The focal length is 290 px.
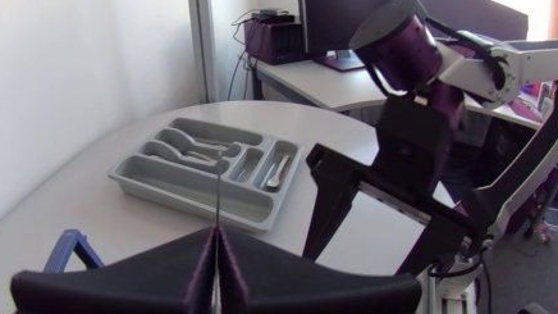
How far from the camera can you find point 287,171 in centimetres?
65.1

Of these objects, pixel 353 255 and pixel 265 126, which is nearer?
pixel 353 255

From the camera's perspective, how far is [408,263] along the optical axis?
17.6 cm

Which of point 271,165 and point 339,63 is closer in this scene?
point 271,165

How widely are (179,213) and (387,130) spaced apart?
465mm

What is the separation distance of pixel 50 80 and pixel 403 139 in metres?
0.783

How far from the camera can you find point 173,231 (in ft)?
1.621

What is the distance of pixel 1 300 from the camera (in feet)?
0.944

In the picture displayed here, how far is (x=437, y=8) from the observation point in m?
1.324

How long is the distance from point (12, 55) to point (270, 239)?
704 millimetres

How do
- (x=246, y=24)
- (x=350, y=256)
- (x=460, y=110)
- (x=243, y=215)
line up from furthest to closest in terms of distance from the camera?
(x=246, y=24), (x=243, y=215), (x=350, y=256), (x=460, y=110)

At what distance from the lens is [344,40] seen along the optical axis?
124.1 centimetres

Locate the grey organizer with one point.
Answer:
[190,196]

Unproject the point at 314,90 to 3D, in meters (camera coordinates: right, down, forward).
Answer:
(0.140, -0.252, 1.090)

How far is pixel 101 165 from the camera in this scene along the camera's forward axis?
645 mm

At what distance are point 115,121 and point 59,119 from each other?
235 mm

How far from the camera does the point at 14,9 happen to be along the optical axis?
0.391 metres

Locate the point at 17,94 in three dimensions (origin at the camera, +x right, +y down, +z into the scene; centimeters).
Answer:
(-60.4, -15.4, 46.4)
